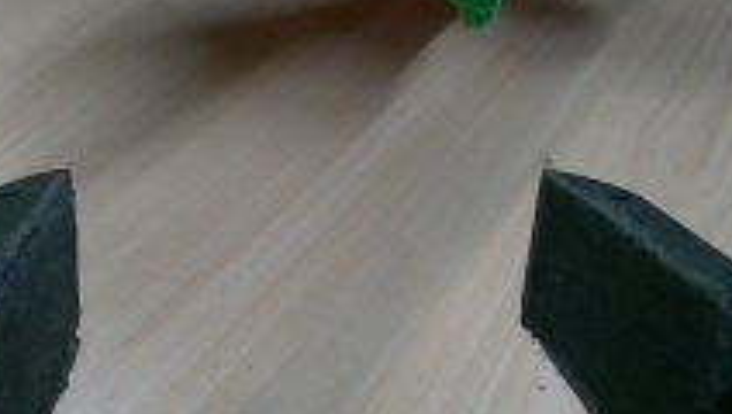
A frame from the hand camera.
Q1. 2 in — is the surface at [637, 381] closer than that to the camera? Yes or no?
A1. No.

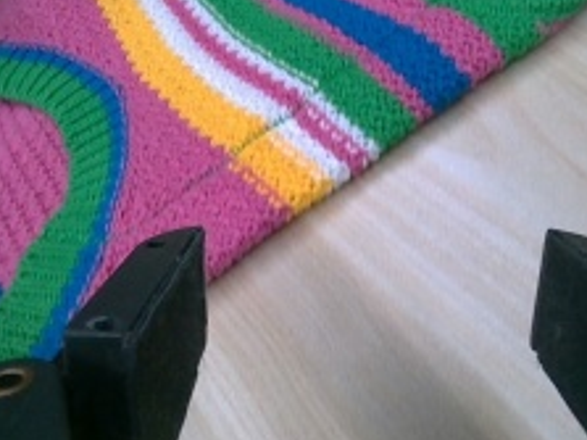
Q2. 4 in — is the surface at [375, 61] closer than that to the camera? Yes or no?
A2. No.

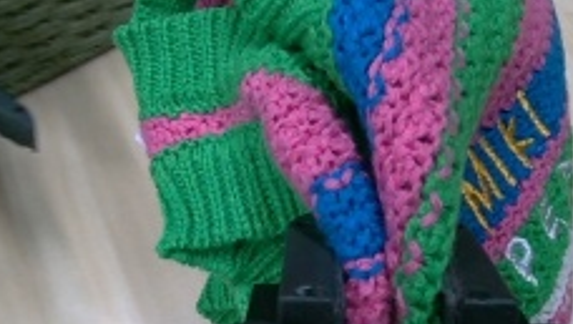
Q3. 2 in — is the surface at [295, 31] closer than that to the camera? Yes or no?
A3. No.

